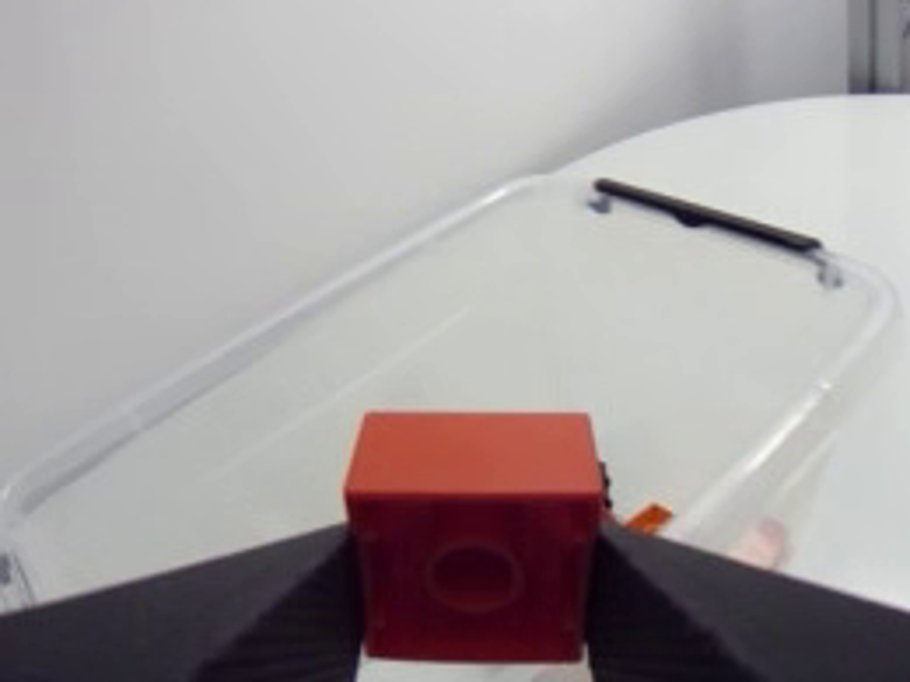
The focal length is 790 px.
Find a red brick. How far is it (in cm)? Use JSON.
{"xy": [474, 536], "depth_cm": 9.3}
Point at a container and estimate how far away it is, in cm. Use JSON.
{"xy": [789, 316], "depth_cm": 27.8}
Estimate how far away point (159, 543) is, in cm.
28.1
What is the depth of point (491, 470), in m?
0.09
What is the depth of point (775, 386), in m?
0.30
